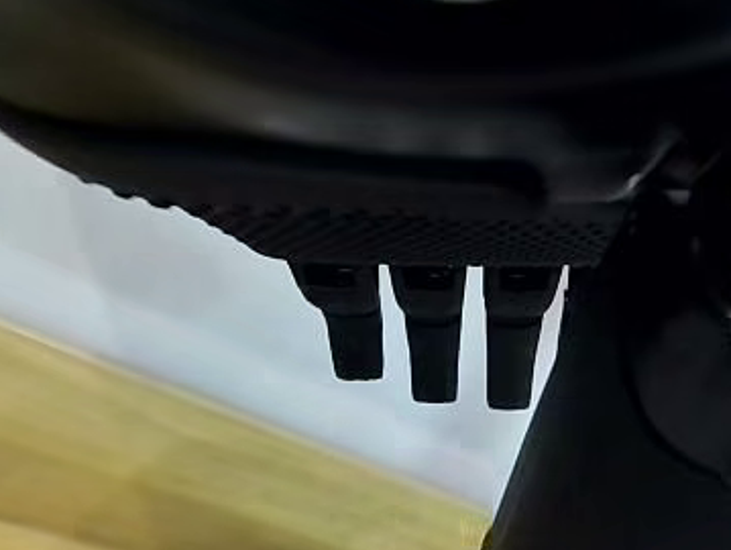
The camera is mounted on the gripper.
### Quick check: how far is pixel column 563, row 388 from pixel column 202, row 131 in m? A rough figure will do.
0.04 metres

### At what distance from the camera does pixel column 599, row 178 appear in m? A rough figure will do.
0.05 metres

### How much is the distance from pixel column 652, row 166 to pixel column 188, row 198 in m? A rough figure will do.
0.04 metres

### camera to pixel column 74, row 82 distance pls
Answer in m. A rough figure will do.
0.06 metres

